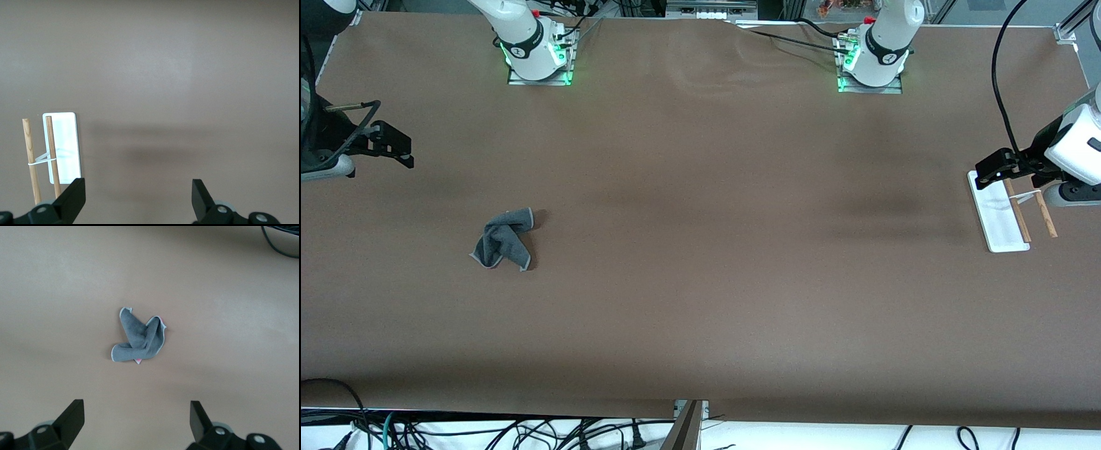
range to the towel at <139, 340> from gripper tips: 35.8 cm
